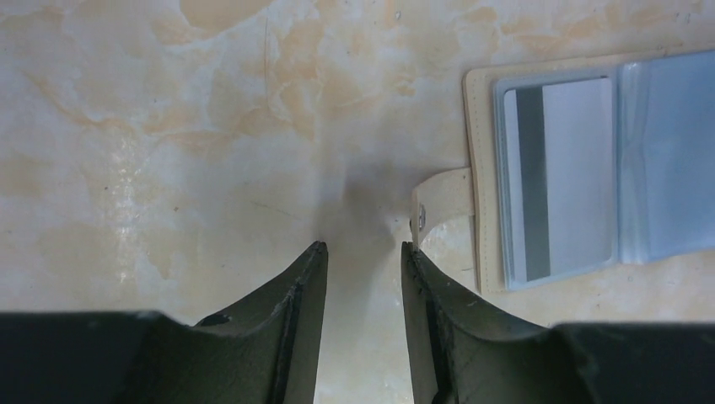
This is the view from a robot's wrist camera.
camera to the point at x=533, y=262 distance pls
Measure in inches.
About 6.6 inches from the camera.
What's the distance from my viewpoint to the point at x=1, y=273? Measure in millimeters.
Approximately 130 millimeters.
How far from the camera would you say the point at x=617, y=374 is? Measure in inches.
Maybe 1.2 inches.
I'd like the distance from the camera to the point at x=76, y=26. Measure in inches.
I'd estimate 4.8 inches.
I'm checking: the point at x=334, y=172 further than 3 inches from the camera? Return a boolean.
True
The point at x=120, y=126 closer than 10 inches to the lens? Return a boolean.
True
